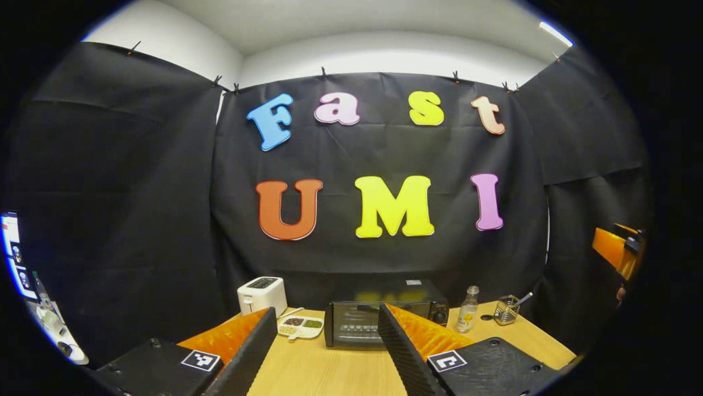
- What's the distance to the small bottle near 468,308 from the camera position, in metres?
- 0.516 m.
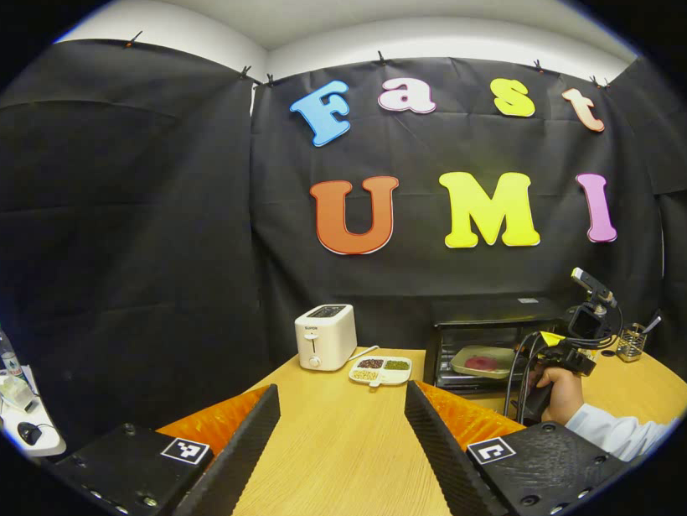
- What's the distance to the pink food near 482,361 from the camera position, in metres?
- 0.500 m.
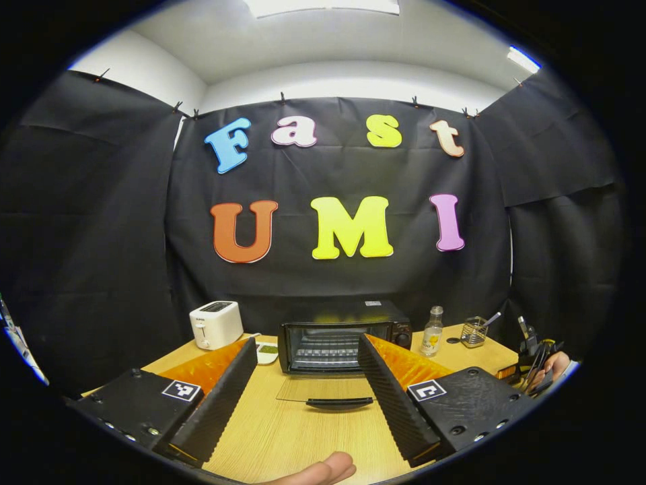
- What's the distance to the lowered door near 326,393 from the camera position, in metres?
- 0.402 m.
